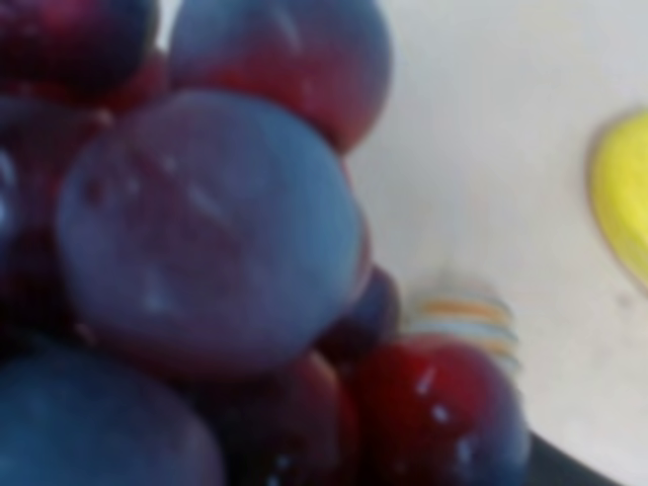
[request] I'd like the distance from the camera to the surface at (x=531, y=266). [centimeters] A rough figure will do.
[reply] 27 centimeters
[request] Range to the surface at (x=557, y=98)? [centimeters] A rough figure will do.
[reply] 28 centimeters
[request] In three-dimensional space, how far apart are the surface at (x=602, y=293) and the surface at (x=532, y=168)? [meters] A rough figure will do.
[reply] 0.06 meters
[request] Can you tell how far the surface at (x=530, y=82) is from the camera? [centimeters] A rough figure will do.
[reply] 28 centimeters
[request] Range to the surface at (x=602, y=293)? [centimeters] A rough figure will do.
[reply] 27 centimeters
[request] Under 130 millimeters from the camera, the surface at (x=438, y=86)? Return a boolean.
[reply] False
